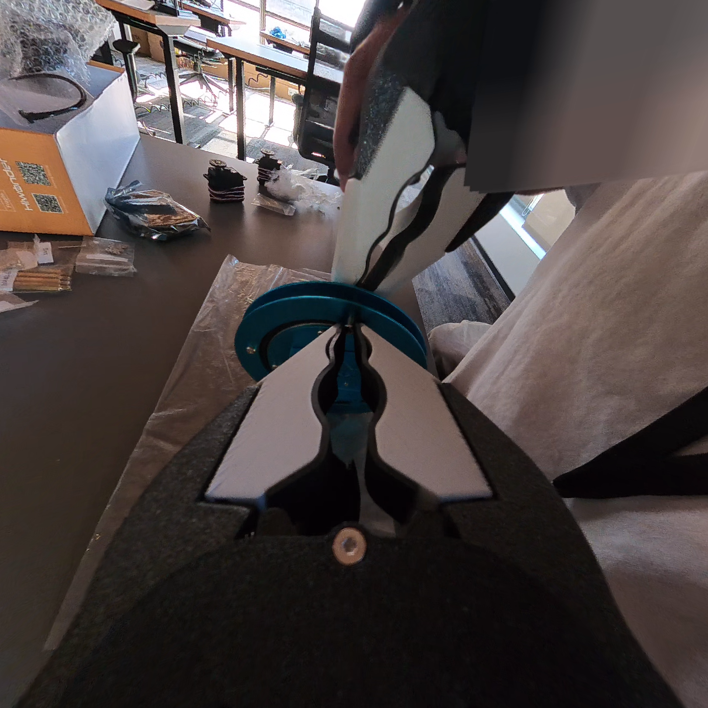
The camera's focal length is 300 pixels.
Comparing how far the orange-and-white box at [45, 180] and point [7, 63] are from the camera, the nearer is the orange-and-white box at [45, 180].
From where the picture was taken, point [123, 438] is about 0.186 m away.
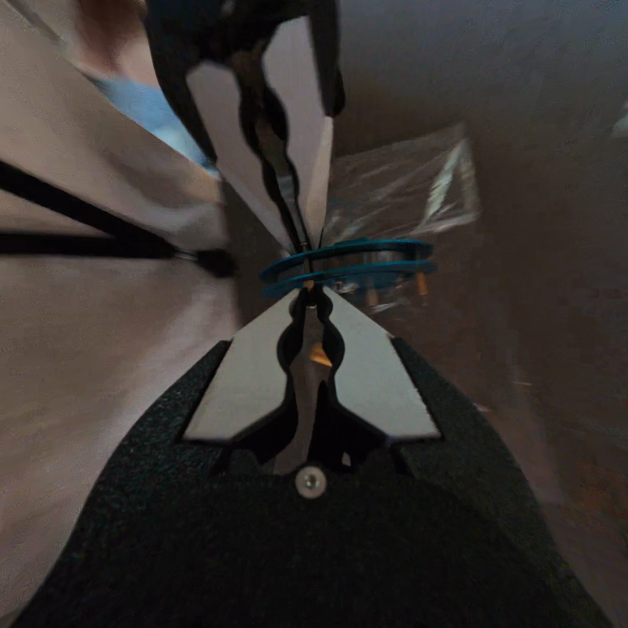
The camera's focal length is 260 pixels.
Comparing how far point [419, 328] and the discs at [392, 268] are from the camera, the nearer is the discs at [392, 268].
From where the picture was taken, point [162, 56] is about 0.128 m away.
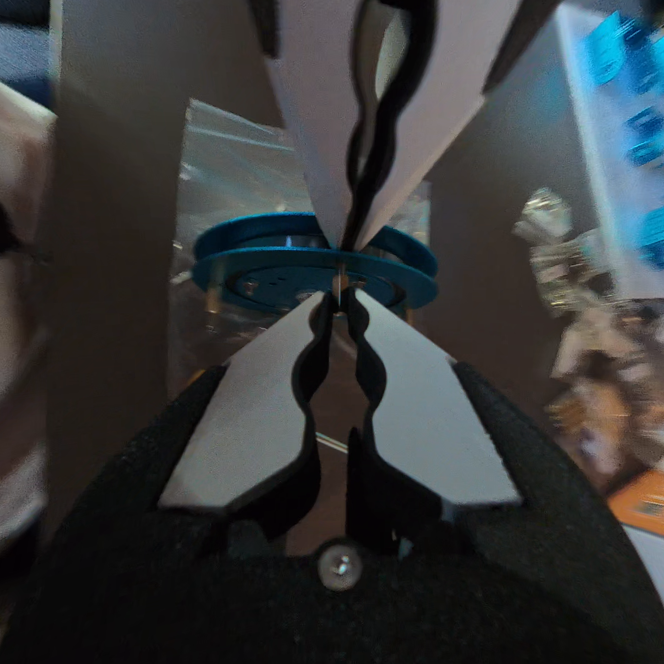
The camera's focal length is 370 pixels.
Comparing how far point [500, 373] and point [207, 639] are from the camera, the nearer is point [207, 639].
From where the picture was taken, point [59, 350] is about 0.210 m away.
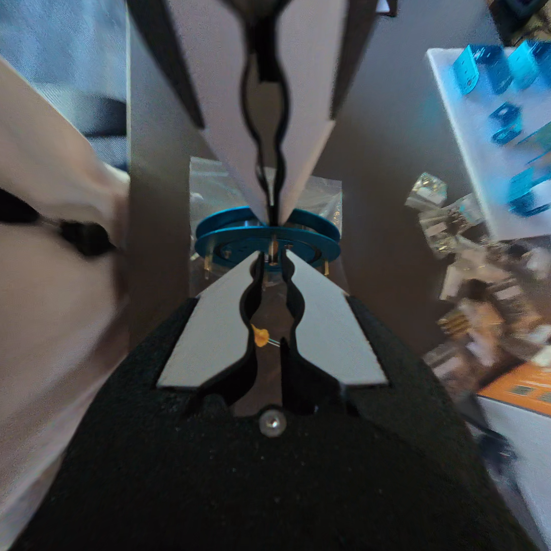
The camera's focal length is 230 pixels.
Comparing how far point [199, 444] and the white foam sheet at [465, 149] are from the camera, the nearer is point [199, 444].
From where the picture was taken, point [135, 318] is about 0.232 m away.
